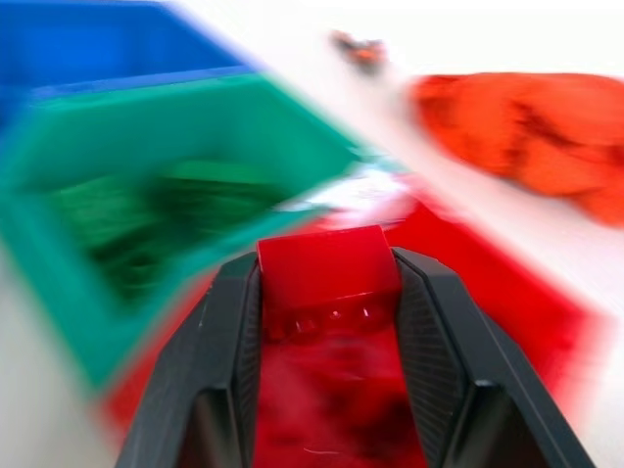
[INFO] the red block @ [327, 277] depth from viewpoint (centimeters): 8.6
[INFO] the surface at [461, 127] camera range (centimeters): 42.4
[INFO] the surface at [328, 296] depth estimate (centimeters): 8.4
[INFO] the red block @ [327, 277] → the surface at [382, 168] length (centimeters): 15.3
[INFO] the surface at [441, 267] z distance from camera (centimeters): 8.1
